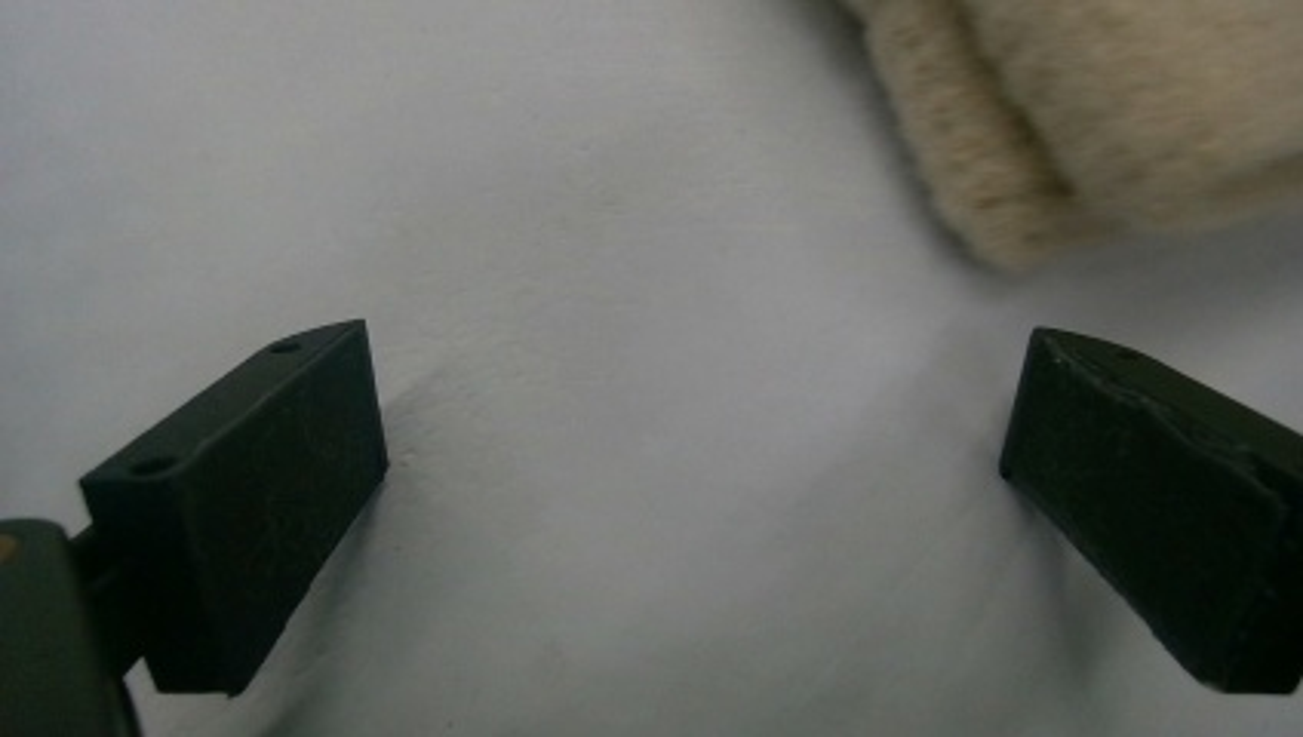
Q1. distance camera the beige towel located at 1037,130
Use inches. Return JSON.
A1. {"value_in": 3.9}

